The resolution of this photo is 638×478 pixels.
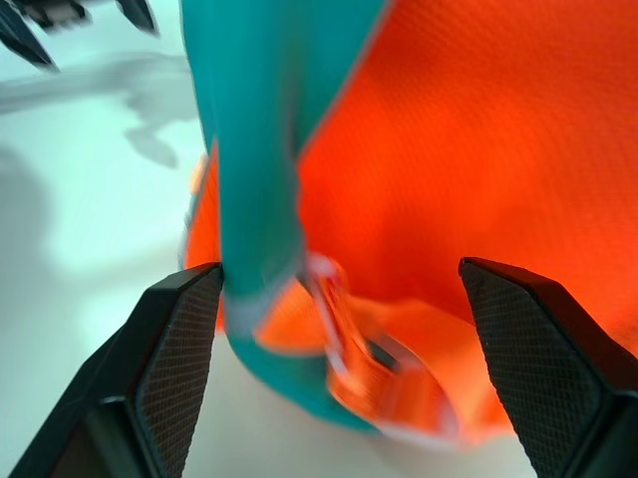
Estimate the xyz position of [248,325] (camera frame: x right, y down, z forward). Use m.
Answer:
(-0.018, 0.024, 0.107)

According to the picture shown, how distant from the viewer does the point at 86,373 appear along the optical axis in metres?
0.061

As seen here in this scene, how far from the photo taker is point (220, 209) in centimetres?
9.3

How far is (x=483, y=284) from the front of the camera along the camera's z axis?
0.306 ft

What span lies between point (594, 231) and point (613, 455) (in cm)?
5.7

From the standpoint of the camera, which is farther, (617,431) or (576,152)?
(576,152)

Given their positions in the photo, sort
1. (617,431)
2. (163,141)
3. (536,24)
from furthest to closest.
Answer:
(163,141) > (536,24) > (617,431)

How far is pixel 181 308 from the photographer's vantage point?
74mm

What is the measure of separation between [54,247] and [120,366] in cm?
24.8

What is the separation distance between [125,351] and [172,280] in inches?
0.88

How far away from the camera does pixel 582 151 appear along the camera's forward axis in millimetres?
90

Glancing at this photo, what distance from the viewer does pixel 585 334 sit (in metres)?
0.065

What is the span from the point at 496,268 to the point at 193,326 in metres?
0.069

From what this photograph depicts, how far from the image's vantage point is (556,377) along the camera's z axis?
0.217 feet

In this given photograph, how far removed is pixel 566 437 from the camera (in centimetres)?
6.3

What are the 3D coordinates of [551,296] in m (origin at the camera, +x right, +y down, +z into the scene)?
(0.045, 0.011, 0.074)

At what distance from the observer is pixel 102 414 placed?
56mm

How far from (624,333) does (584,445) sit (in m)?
0.053

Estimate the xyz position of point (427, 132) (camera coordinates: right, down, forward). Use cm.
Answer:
(3.1, -2.9, 10.7)

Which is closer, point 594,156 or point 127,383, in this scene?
point 127,383

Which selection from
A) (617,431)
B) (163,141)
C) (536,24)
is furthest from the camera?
(163,141)

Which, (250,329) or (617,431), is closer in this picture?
(617,431)
